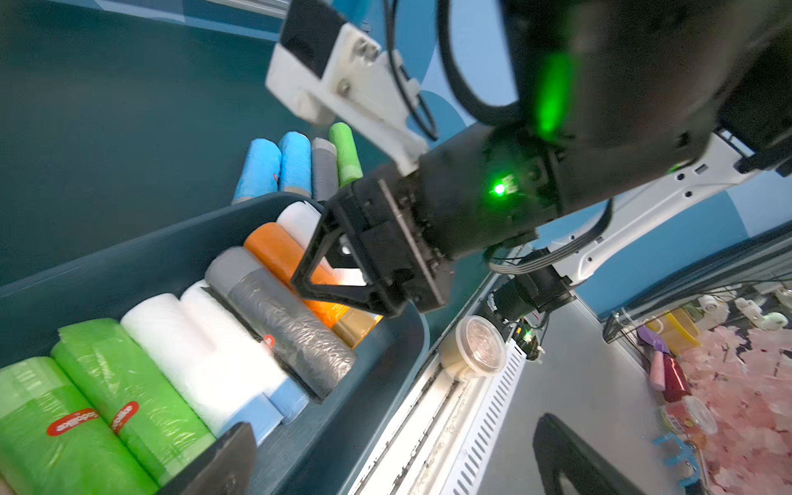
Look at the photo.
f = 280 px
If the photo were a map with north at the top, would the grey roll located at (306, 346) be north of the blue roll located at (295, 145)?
No

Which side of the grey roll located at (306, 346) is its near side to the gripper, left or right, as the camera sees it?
Right

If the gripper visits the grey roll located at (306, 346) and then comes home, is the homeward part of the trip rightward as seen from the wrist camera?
Yes

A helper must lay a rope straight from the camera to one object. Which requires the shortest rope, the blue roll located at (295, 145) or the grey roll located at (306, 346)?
The grey roll

